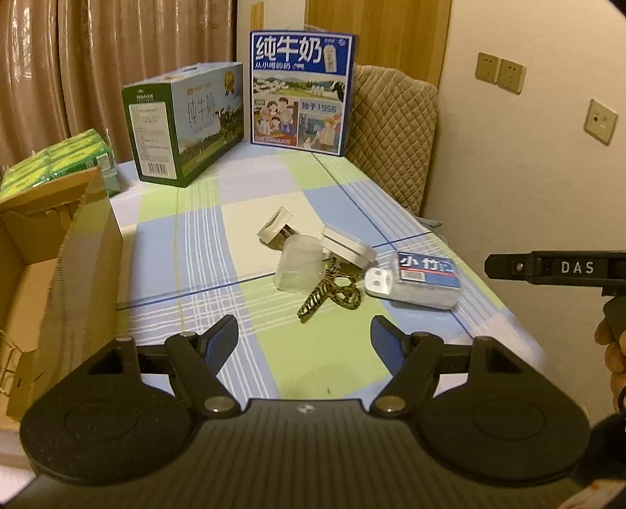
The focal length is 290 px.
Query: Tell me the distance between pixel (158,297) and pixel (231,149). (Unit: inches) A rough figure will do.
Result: about 17 in
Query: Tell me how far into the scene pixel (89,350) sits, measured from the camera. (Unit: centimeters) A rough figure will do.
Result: about 19 cm
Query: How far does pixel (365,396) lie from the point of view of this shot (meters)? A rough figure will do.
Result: about 0.24 m
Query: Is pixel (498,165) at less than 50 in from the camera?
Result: yes
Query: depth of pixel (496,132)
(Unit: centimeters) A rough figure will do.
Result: about 67 cm
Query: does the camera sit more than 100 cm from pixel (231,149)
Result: no
